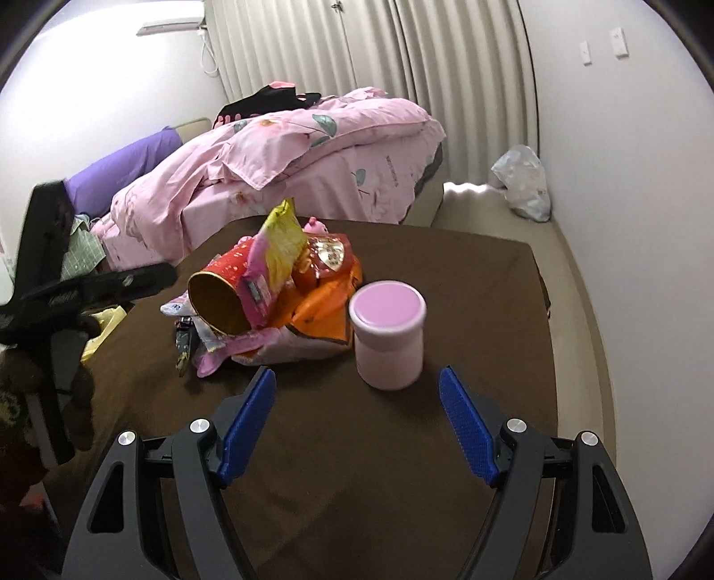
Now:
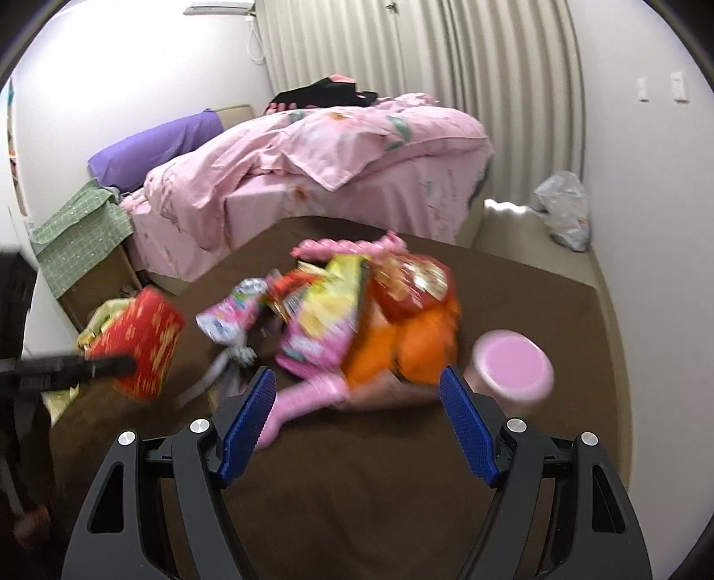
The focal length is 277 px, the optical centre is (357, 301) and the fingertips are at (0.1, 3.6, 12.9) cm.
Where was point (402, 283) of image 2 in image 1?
[306, 259]
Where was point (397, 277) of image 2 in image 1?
[305, 254]
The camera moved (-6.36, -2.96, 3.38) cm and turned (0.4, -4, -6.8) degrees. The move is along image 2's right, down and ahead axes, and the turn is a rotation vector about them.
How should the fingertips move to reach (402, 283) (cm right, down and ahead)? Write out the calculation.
Same point in image 1: (306, 259)
Lens distortion: small
Without the rotation = (306, 259) rotated by (-0.4, 4, 6.8) degrees = (331, 257)
Shift in x = 331 - 402 = -71 px
Pixels from centre = 331 - 357 = -26 px
Depth = (focal length * move right - pixels from centre * move ahead) / shift = (277 * (-6.36) - (-26) * 3.38) / (-71) = (-1761.72 - (-87.88)) / (-71) = -1673.84 / (-71) = 23.6 cm
Right of the camera = (x - centre x) * depth / focal length = (402 - 357) * 23.6 / 277 = 3.8 cm
Down from the camera = (y - centre y) * depth / focal length = (283 - 301) * 23.6 / 277 = -1.5 cm
Offset = (right, down, depth) - fingertips = (3.8, -1.5, 23.6) - (0.1, 3.6, 12.9) = (3.7, -5.1, 10.7) cm
Between the fingers? no
